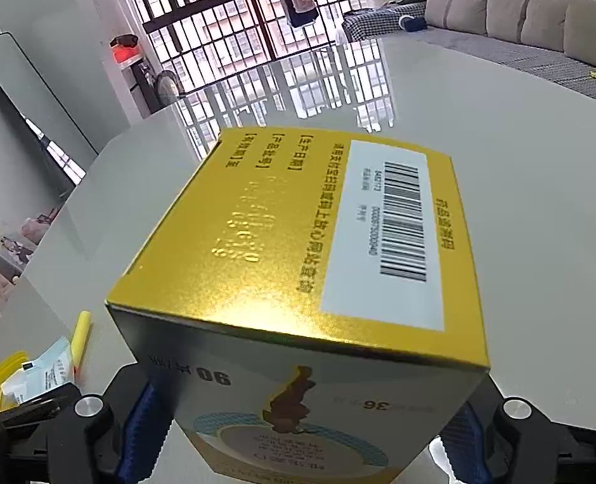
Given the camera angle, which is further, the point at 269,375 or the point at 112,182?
the point at 112,182

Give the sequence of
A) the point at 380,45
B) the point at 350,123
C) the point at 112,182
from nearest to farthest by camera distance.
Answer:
the point at 350,123 → the point at 112,182 → the point at 380,45

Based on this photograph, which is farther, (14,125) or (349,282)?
(14,125)

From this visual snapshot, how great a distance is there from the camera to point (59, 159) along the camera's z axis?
173.9 cm

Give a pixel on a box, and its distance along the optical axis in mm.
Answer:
(301,308), 63 mm

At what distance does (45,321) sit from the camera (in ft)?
1.148

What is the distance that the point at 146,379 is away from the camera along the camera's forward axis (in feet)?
0.286

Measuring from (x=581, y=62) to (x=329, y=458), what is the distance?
1.975 m

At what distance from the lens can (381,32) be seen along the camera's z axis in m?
2.602

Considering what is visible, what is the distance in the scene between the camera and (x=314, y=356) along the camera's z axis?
2.36 inches

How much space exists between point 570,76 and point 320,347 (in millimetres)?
1749

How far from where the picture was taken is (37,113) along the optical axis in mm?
1658

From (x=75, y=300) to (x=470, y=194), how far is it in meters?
0.402

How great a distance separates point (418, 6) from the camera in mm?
2509

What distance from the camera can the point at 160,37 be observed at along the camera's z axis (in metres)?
3.378

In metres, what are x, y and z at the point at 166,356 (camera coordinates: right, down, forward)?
(-0.026, 0.022, 0.071)

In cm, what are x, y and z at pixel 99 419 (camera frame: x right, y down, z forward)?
(-4.3, 3.8, 7.0)

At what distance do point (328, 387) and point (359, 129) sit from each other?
453 millimetres
